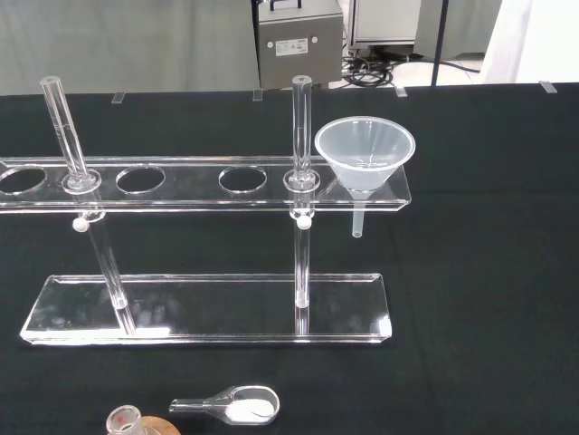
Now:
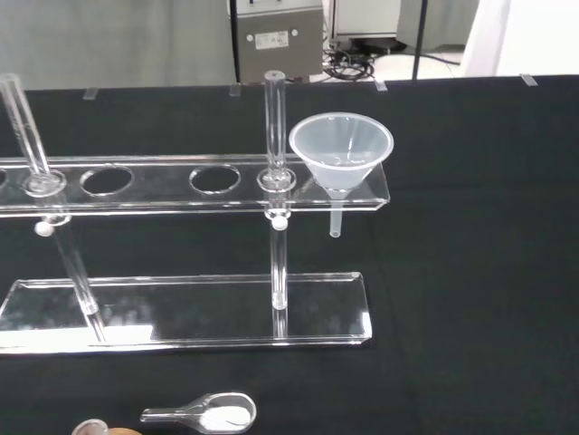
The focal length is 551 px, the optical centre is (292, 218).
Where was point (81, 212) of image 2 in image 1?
[116, 209]
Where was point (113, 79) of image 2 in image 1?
[137, 84]
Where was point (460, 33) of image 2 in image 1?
[480, 41]
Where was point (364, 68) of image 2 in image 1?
[383, 75]
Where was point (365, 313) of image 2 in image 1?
[385, 312]
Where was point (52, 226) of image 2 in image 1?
[87, 222]
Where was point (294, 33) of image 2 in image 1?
[314, 40]
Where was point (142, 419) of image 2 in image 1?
[170, 409]
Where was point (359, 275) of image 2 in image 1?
[379, 276]
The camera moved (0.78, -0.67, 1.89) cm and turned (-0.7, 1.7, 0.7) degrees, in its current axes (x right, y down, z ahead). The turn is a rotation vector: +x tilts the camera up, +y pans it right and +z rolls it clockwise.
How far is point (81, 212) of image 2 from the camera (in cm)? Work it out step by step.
In image 1: (116, 209)
Lens distortion: small
Without the rotation = (116, 209) rotated by (0.7, -1.7, -0.7) degrees = (98, 204)
Shift in x = 98 − 81 = 17 px
Pixels from centre = 98 − 292 = -194 px
Depth = (focal length × move right − pixels from centre × move ahead) ÷ shift = (551 × 0.78 − (-194) × 1.89) ÷ 17 = (429.78 − (-366.66)) ÷ 17 = 796.44 ÷ 17 = 46.8 cm
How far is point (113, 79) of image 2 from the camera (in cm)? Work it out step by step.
In image 1: (137, 84)
Lens distortion: small
Without the rotation = (137, 84) rotated by (0.7, -1.7, -0.7) degrees = (117, 78)
Shift in x = 117 − 113 = 4 px, too small to triangulate
Estimated depth ≈ 182.1 cm
